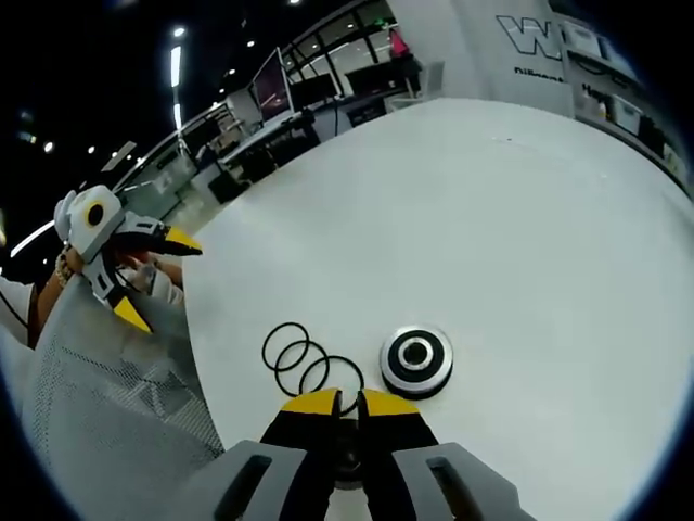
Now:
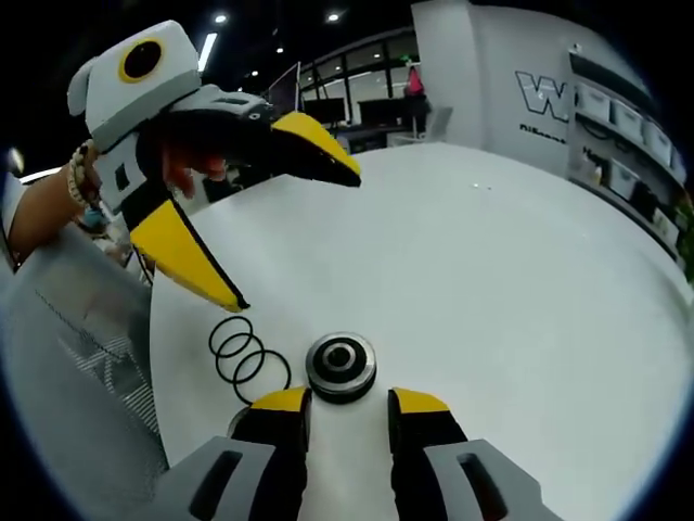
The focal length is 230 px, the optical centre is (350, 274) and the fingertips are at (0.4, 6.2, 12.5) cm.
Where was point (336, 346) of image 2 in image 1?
[411, 342]
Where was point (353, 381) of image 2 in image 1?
[433, 378]
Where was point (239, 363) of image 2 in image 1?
[302, 374]
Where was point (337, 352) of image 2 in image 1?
[413, 348]
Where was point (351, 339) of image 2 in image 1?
[424, 331]
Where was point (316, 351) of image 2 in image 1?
[389, 350]
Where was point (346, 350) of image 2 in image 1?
[422, 344]
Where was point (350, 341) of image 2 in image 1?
[424, 333]
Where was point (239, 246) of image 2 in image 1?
[267, 246]
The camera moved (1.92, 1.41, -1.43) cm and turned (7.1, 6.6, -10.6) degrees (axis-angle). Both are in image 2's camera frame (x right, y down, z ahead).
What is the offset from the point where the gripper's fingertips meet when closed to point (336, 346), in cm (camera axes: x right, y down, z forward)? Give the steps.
In image 1: (411, 342)
Lens distortion: small
Without the rotation = (411, 342) rotated by (-7.1, -6.6, 10.6) degrees = (369, 381)
Shift in y = 381 - 346 = 35 px
Pixels from centre = 381 - 274 = 107 px
Depth = (focal length × move down - pixels from centre × move ahead) / shift = (230 × 1.41 - 107 × (-1.43)) / 35 = (324.3 - (-153.01)) / 35 = 477.31 / 35 = 13.6 cm
Right of the camera = (x - centre x) × depth / focal length = (336 - 350) × 13.6 / 230 = -0.8 cm
Down from the camera = (y - centre y) × depth / focal length = (346 - 274) × 13.6 / 230 = 4.3 cm
From the fingertips = (right, down, depth) - fingertips = (-0.8, 4.3, 13.6) - (0.4, 6.2, 12.5) = (-1.2, -1.9, 1.1) cm
Between the fingers? maybe
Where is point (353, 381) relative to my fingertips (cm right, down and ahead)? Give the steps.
In image 1: (433, 378)
Lens distortion: too large to triangulate
Depth ≈ 11.7 cm
Right of the camera ≈ 0.2 cm
Down from the camera ≈ 5.9 cm
From the fingertips = (right, down, depth) - fingertips = (0.2, 5.9, 11.7) - (0.4, 6.2, 12.5) = (-0.2, -0.3, -0.8) cm
Between the fingers? yes
